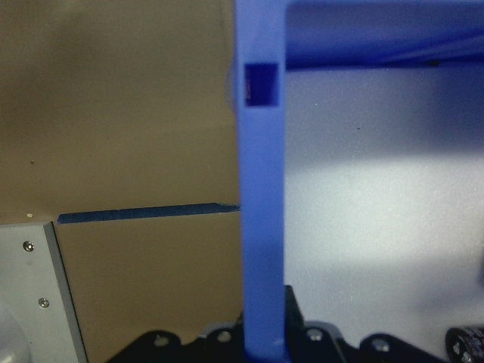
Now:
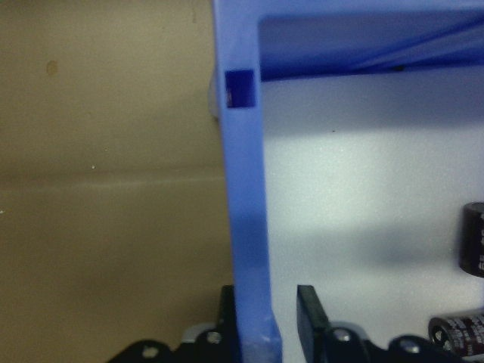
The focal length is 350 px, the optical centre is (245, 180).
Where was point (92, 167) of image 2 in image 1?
out of view
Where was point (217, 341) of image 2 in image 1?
on the gripper
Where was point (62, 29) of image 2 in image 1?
out of view
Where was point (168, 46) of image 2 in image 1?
out of view
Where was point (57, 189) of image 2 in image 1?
out of view
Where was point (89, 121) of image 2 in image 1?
out of view
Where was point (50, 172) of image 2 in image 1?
out of view
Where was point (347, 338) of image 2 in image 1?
on the gripper
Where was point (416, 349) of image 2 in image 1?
on the gripper
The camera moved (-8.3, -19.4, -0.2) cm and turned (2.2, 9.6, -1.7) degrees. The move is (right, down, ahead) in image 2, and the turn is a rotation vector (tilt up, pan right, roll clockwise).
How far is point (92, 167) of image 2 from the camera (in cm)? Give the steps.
Same point in image 1: out of view, so can't triangulate
Depth ≈ 24.8 cm
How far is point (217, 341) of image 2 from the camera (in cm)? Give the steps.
Same point in image 1: it moves with the camera, so can't triangulate
Depth ≈ 10.9 cm
